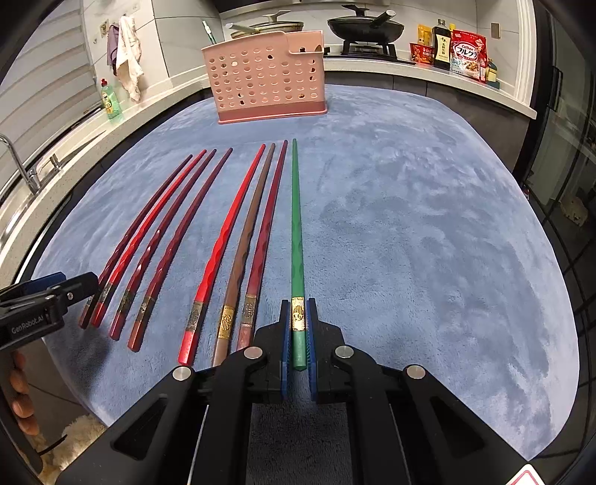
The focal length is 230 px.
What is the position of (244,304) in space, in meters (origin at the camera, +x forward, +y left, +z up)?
(0.132, 0.033, -0.032)

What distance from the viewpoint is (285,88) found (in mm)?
286

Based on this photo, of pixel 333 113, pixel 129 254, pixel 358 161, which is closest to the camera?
pixel 129 254

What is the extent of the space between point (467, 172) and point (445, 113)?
247mm

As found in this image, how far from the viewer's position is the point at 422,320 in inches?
4.50

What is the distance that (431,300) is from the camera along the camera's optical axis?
0.12 metres

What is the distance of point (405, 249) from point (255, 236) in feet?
0.35

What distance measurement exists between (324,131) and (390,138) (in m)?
0.09

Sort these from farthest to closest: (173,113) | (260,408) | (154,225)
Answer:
(173,113)
(154,225)
(260,408)

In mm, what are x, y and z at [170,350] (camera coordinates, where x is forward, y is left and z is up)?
(114, 78, -60)

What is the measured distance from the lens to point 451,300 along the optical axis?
11.8 cm

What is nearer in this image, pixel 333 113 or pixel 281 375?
pixel 281 375

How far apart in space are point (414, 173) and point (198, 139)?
1.004ft

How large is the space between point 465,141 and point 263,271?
1.121ft

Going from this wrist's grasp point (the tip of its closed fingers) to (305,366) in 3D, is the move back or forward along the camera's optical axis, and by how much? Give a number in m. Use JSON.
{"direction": "back", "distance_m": 0.023}

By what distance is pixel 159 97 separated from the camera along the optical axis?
2.119 feet

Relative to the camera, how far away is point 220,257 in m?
0.15

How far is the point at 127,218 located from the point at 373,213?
0.814 ft

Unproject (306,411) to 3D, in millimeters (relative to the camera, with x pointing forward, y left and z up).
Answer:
(92, -4, -77)

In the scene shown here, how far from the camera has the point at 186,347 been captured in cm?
11.2

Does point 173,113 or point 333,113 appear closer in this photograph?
point 333,113

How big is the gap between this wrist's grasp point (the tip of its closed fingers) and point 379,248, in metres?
0.07

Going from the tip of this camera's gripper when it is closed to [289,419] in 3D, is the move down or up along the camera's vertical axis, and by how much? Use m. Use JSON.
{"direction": "down", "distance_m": 0.045}

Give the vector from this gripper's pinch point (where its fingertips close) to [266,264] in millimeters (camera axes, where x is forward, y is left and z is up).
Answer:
(20, 22, 28)

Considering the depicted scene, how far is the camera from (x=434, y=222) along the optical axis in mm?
159

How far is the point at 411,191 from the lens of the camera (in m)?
0.18

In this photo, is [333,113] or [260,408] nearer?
[260,408]
